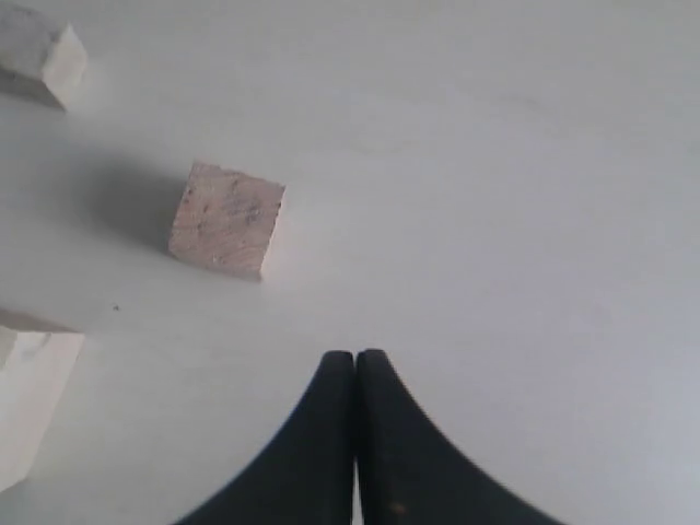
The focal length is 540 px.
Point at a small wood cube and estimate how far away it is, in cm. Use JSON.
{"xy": [230, 208], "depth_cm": 27.5}
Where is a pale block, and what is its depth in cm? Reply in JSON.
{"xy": [39, 352], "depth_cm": 25.0}
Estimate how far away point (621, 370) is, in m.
0.33
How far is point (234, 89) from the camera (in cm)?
34.3
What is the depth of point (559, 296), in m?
0.34
